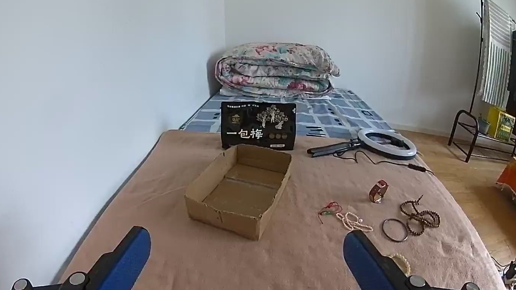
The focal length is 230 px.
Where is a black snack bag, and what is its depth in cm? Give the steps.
Location: (253, 123)
Edges: (220, 124), (295, 126)
Size in the image = √((295 - 220)² + (126 - 124)²) = 75 px
Physical size ≈ 23.3 cm
Depth = focal length × physical size / size in the image = 230 × 23.3 / 75 = 71.5 cm
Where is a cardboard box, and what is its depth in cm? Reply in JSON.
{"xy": [236, 193], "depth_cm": 54.7}
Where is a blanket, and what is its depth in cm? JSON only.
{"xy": [270, 69], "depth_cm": 128.7}
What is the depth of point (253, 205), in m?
0.509
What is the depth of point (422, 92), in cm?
158.6
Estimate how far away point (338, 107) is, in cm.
120.7
